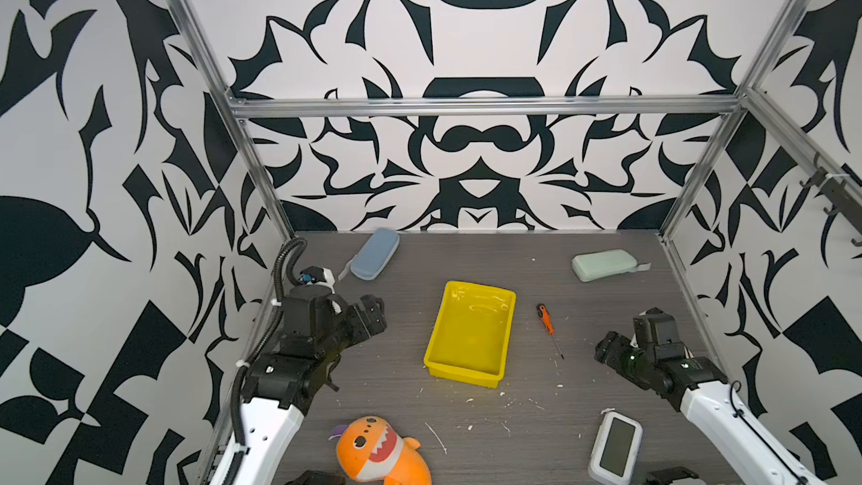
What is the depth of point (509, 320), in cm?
95.5
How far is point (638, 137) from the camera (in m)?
1.043
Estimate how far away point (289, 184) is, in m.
1.148
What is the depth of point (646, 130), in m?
1.030
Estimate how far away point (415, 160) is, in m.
1.096
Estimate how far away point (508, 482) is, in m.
0.793
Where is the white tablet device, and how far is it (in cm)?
(617, 440), 80.3 cm
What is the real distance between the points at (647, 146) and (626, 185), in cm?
12.7
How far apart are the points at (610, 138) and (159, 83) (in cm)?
100.2
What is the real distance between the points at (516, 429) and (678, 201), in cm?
82.2
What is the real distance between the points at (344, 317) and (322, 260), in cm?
56.8
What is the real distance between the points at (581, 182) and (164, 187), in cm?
100.1
